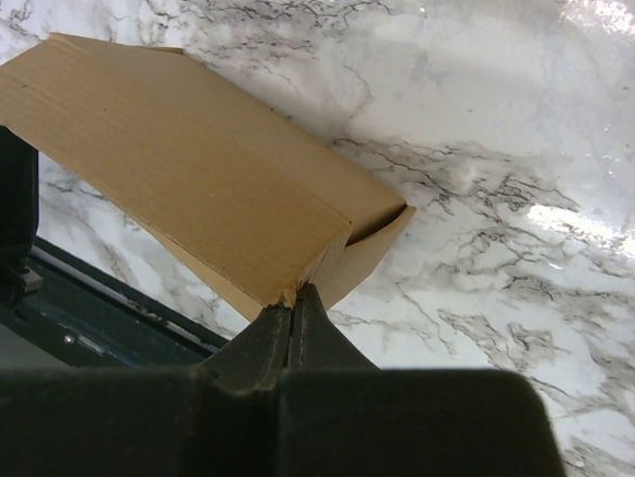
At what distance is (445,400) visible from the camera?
32 millimetres

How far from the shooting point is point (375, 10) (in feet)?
0.721

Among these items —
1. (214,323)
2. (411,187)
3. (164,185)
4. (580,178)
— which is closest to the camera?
(164,185)

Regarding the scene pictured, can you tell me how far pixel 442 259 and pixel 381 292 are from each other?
4.8cm

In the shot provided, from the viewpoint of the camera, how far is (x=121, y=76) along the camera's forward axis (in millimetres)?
186

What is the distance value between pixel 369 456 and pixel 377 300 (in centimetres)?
26.4

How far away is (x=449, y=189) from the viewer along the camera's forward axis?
0.242 metres

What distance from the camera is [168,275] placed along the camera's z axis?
366 mm

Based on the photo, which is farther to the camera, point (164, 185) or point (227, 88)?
point (227, 88)

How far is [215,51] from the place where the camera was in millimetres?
265

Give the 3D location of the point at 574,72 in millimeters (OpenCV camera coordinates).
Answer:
(119, -77, 197)

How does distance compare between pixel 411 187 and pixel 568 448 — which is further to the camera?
pixel 568 448

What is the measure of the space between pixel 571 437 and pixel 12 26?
495mm

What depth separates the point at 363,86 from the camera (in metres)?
0.238

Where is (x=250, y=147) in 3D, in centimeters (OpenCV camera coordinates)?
(-2.8, -3.8, 17.9)

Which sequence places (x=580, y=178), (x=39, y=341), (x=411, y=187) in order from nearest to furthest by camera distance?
1. (x=580, y=178)
2. (x=411, y=187)
3. (x=39, y=341)

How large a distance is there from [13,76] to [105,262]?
23.9 centimetres

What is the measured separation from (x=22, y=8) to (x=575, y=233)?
15.90 inches

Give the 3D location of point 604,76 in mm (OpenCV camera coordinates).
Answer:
(131, -74, 193)

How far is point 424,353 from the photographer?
293 millimetres

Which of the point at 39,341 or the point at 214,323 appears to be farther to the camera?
the point at 39,341

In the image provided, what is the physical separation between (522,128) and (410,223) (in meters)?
0.080

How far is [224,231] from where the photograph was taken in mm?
150
